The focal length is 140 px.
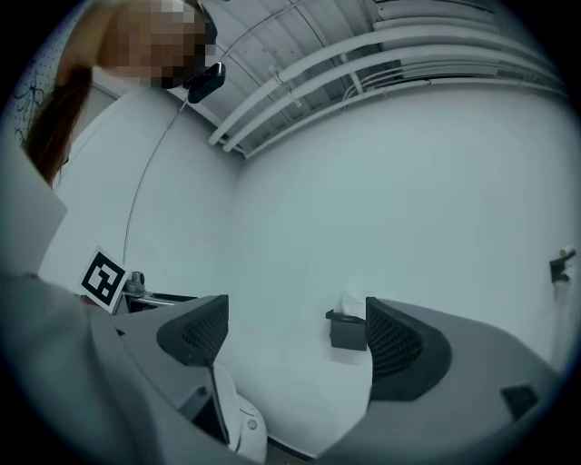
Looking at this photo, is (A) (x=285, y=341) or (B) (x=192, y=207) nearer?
(A) (x=285, y=341)

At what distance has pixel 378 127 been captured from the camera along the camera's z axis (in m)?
0.592

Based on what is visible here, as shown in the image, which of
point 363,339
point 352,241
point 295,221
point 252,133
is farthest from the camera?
point 252,133

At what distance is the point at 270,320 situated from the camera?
2.089ft

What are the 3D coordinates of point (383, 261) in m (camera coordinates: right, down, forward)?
(0.339, 0.107, 0.445)

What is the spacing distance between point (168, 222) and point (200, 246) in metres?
0.272

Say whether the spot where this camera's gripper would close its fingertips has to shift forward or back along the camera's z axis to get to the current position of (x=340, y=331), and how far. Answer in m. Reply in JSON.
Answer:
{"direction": "forward", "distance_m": 0.284}

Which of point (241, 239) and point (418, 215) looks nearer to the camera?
point (418, 215)

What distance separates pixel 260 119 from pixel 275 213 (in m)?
0.761

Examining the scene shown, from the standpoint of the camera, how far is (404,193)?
1.472 ft

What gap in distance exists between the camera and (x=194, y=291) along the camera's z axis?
76.6 centimetres

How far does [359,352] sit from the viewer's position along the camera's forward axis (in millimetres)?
395

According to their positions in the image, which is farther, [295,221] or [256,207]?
[256,207]

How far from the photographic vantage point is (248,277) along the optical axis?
31.50 inches

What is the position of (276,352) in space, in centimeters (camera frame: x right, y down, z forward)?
(-7.6, 61.2, 56.0)

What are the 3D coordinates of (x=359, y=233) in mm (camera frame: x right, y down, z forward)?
(275, 8, 526)

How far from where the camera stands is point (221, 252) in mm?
1013

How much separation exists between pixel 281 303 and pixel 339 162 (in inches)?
31.39

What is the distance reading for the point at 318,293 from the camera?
557 millimetres

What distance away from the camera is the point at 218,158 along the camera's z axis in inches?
42.72

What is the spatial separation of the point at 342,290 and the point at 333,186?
0.484m

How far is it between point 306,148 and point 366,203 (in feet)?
1.931

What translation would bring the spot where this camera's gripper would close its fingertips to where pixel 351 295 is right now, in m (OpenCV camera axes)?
(0.236, 0.189, 0.363)

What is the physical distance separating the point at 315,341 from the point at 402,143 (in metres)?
1.008

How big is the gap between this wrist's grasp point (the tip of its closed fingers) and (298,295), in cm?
55.0

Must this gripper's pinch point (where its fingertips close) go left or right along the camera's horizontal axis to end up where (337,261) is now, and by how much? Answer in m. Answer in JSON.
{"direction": "right", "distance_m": 0.198}

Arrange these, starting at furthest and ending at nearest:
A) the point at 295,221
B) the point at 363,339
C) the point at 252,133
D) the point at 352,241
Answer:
the point at 252,133 > the point at 295,221 > the point at 352,241 > the point at 363,339
